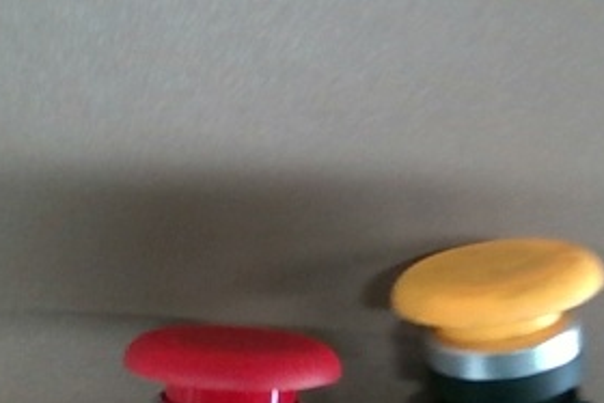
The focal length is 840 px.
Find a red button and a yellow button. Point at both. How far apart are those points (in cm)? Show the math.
Red button: pixel (238, 373), depth ~ 14.1 cm
Yellow button: pixel (497, 296), depth ~ 15.0 cm
Difference across the image ~ 4.8 cm
Depth difference = 15.0 - 14.1 = 0.9 cm
Distance = sqrt(difference across the image**2 + depth difference**2) = sqrt(4.8**2 + 0.9**2) = 4.9 cm
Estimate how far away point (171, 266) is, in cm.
17.3
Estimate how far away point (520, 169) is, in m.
0.172
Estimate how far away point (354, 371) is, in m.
0.181
